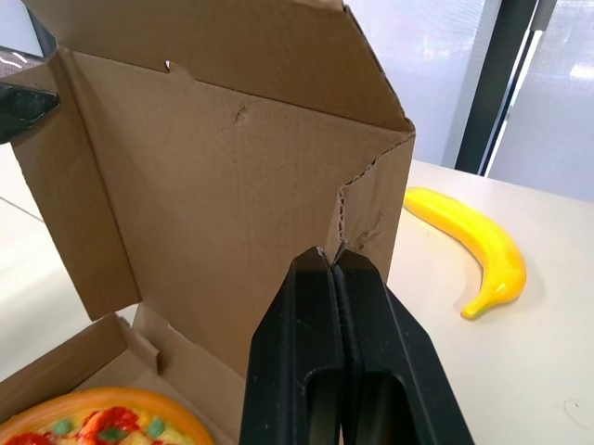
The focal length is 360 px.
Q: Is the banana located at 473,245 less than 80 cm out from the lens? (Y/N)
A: Y
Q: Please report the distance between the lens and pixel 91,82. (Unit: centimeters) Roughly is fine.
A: It's 17 cm away.
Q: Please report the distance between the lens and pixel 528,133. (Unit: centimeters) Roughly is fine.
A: Looks like 66 cm.
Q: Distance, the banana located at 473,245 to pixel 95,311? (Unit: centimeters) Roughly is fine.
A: Somewhere around 34 cm.
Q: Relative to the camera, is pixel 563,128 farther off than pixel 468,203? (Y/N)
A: Y
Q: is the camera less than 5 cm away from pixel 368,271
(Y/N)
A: N
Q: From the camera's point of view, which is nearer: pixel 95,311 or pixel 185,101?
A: Pixel 185,101.
